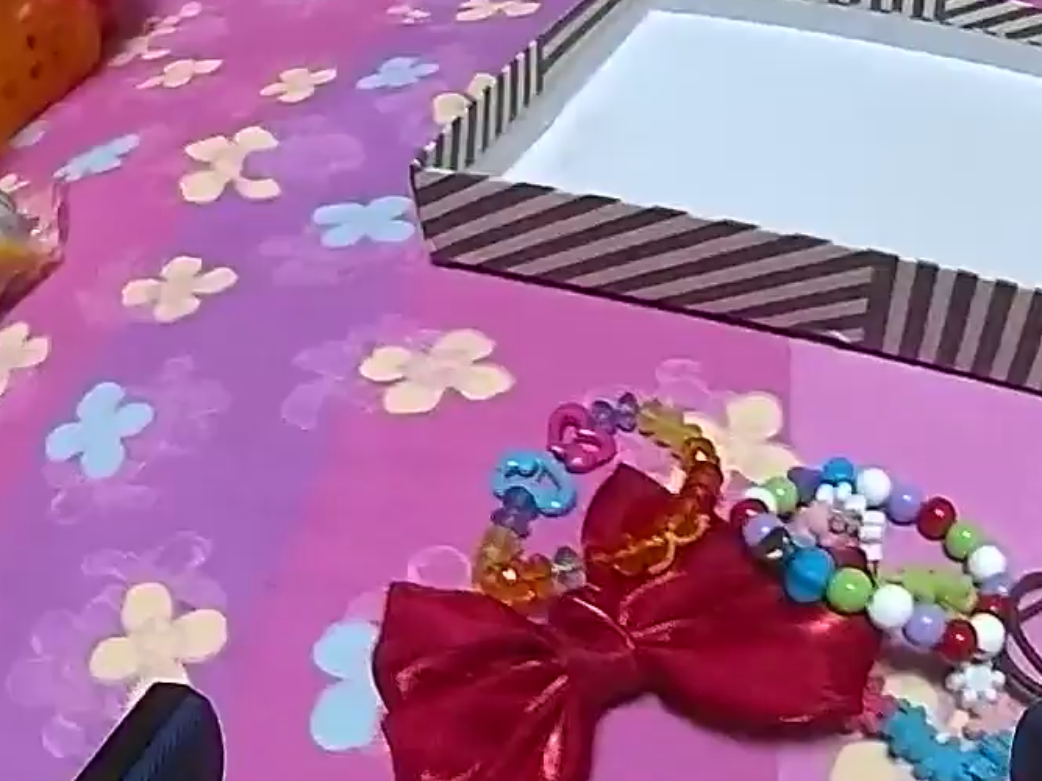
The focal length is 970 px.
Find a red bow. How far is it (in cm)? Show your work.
Location: (491, 700)
Opposite edges: (395, 777), (766, 573)
Apparent size = √((766 - 395)² + (777 - 573)²) = 423 px
True size ≈ 8.9 cm
Depth = focal length · true size / apparent size = 970 · 8.9 / 423 = 20.4 cm
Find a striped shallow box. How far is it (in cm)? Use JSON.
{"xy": [978, 327], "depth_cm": 25.2}
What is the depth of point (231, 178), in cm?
36.0
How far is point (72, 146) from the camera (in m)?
0.410
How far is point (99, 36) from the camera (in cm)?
47.5
